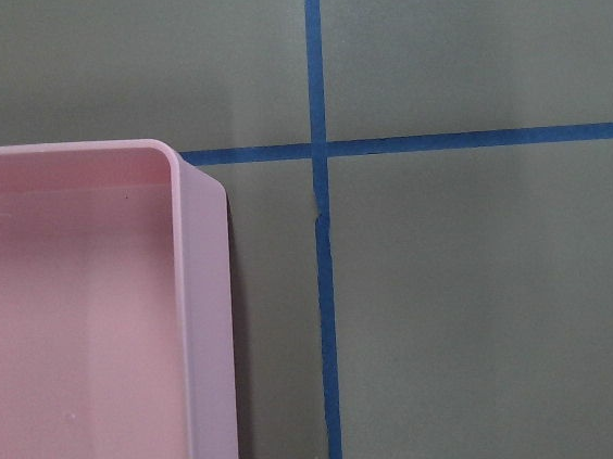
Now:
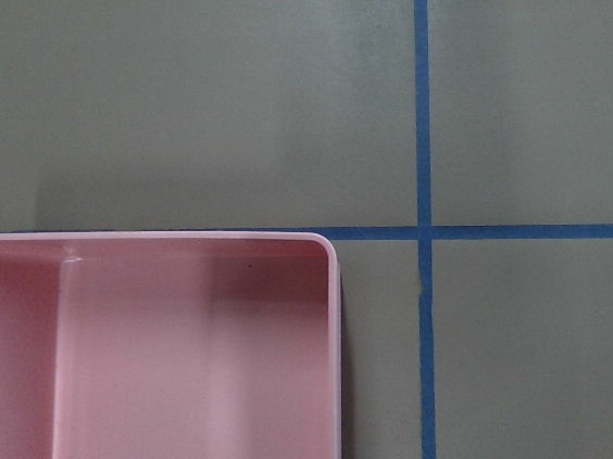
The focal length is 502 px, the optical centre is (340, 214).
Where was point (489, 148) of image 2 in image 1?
[388, 50]
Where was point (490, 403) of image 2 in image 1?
[396, 332]
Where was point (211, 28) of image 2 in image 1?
out of view
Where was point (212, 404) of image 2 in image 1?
[93, 350]
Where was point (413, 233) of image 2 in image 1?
[306, 151]
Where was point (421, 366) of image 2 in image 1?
[320, 297]
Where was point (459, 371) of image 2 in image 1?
[361, 300]
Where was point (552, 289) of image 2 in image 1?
[460, 205]
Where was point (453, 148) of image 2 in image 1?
[348, 52]
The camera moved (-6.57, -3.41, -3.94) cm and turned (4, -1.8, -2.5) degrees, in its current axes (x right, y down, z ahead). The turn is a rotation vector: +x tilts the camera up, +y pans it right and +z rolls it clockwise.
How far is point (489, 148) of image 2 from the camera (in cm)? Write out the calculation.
Same point in image 1: (388, 50)
Lens distortion: small
Without the rotation = (388, 50) rotated by (-4, 1.8, 2.5) degrees = (409, 90)
Disparity in x = 409 - 489 = -80 px
Pixels from centre = 409 - 340 = 69 px
Depth = (focal length * move right - pixels from centre * move ahead) / disparity = (502 * (-6.57) - 69 * (-3.94)) / (-80) = (-3298.14 - (-271.86)) / (-80) = -3026.28 / (-80) = 37.8 cm
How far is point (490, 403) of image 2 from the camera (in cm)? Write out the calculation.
Same point in image 1: (396, 332)
Lens distortion: small
Without the rotation = (396, 332) rotated by (-4, 1.8, 2.5) degrees = (407, 373)
Disparity in x = 407 - 490 = -83 px
Pixels from centre = 407 - 340 = 67 px
Depth = (focal length * move right - pixels from centre * move ahead) / disparity = (502 * (-6.57) - 67 * (-3.94)) / (-83) = (-3298.14 - (-263.98)) / (-83) = -3034.16 / (-83) = 36.6 cm
